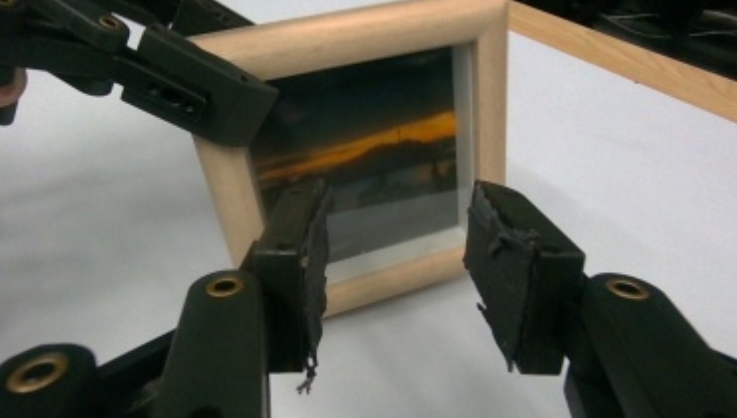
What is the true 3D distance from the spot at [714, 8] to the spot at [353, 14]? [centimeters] About 208.8 centimeters.
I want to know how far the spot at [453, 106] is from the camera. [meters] Approximately 0.169 meters.
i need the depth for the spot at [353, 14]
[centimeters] About 13.6 centimeters.
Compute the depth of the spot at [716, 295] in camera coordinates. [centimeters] Maybe 20.9 centimeters.
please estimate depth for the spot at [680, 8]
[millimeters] The spot at [680, 8] sits about 1432 millimeters away.
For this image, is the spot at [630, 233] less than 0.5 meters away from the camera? Yes
